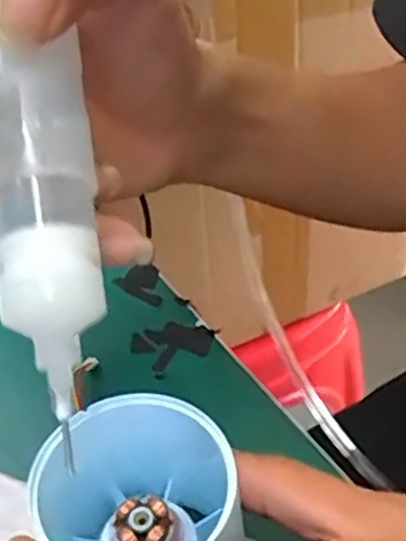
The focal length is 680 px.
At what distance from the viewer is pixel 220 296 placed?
0.556 m

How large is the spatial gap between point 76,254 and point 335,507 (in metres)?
0.092

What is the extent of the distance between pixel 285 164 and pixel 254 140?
0.024 metres

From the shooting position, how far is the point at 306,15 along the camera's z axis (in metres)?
0.450

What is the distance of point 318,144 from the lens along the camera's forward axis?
29.2 centimetres

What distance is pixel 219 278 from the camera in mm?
551

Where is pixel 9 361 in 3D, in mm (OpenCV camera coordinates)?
(-76, 36, 262)

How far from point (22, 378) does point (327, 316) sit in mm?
442

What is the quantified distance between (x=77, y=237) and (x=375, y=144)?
19.9cm

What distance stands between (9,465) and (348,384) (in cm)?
52.5

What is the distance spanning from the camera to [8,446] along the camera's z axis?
0.233 meters

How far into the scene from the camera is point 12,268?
0.154 m

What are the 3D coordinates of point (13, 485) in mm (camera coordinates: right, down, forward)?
(-62, 70, 220)

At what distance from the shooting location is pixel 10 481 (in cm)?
22.1

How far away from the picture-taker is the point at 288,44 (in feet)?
1.491

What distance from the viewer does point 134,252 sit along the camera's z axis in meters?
0.185

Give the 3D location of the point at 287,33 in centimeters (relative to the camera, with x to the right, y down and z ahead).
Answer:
(5.4, -15.5, 44.9)
